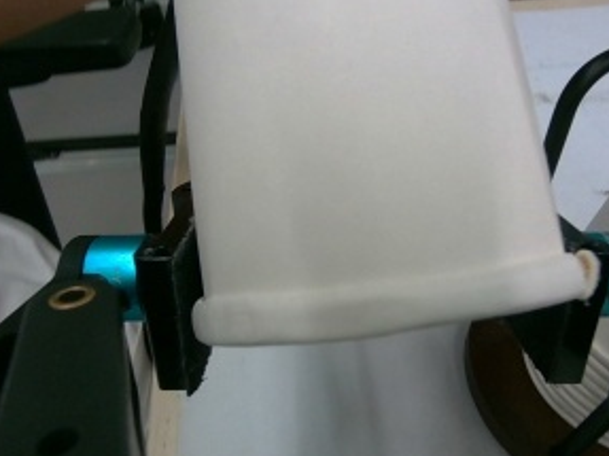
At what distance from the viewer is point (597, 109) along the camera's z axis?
13.96 inches

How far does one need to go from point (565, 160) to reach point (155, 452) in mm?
300

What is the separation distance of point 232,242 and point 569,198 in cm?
27.1

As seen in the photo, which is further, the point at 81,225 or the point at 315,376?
the point at 81,225

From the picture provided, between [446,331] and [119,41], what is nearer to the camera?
[446,331]

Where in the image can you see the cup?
(357, 138)

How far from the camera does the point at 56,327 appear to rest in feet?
0.217

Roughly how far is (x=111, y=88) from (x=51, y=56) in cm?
154.2

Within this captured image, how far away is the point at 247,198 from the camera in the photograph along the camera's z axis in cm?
7.4

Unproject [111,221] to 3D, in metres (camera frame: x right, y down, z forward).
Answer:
(-0.491, -0.016, 1.190)

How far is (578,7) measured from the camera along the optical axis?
51.8 centimetres

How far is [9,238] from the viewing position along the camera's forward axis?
29.8 cm

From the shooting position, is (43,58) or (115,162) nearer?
(43,58)

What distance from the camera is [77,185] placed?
1.307 metres

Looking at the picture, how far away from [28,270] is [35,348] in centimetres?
25.6

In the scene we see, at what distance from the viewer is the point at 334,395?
0.196m

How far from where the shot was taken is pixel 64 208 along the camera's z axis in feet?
4.043

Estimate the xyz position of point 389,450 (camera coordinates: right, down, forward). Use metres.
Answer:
(0.033, 0.087, 0.178)
